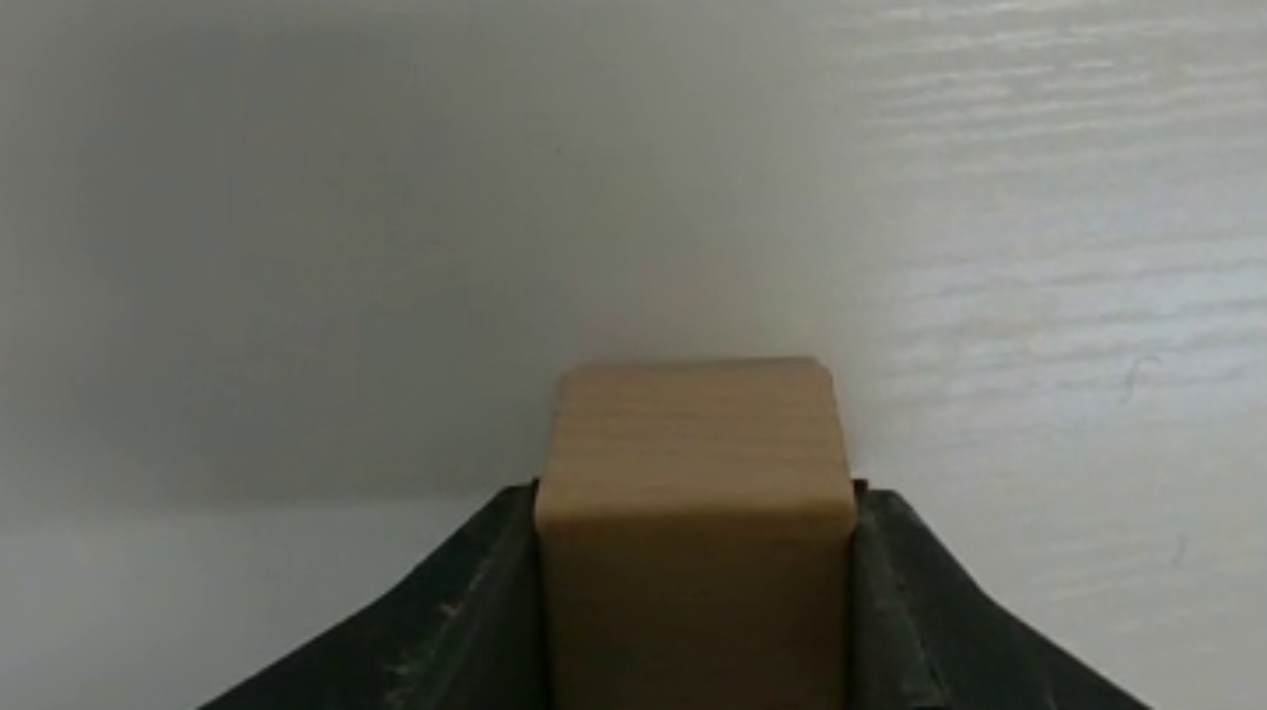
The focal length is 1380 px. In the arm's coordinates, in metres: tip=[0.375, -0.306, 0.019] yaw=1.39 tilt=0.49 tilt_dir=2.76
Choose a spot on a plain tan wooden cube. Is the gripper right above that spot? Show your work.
Plain tan wooden cube: at (698, 501)
Going straight down, the gripper lands at: (700, 514)
Offset right in the picture ~ -0.001 m
Offset up in the picture ~ 0.013 m
Picture right, in the arm's axes = (cos(yaw), sin(yaw)) = (cos(1.39), sin(1.39)) = (0.180, 0.984)
Picture up, in the arm's axes = (-sin(yaw), cos(yaw)) = (-0.984, 0.180)
Move = offset right * picture right + offset up * picture up = -0.001 * (0.180, 0.984) + 0.013 * (-0.984, 0.180) = (-0.013, 0.001) m
Target = tip + move = (0.375, -0.306) + (-0.013, 0.001) = (0.362, -0.305) m
Distance to move = sqrt((-0.013)**2 + 0.001**2) = 0.013 m
Lined up (within 0.02 m)? 0.013 < 0.02, so yes
